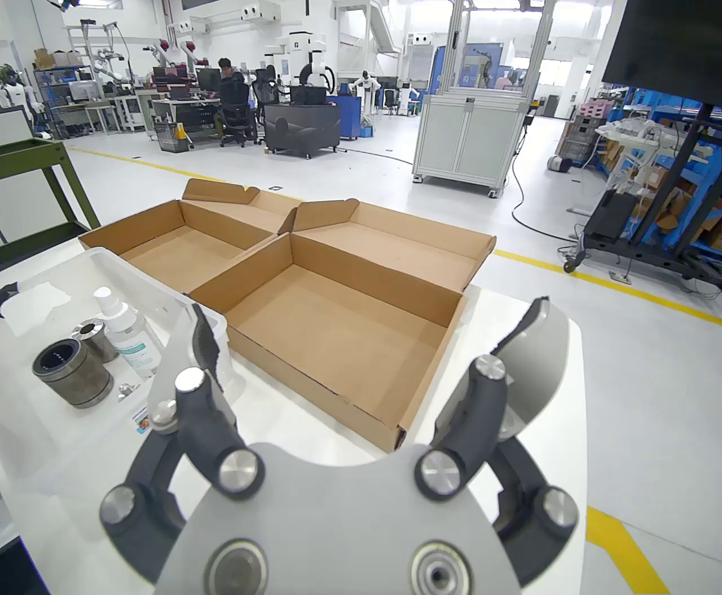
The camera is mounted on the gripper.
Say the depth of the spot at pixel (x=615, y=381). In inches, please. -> Roughly 38.3 inches from the viewpoint.
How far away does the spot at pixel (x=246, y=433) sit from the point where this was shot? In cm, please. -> I'd say 28.9 centimeters.
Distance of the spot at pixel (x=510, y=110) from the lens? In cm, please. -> Looks like 208.4 centimeters.
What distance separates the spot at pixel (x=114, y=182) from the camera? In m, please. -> That's 2.546 meters.
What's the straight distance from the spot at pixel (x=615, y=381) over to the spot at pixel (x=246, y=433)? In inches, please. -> Around 53.0 inches, point to point.
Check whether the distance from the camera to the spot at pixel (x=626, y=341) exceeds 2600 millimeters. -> nope
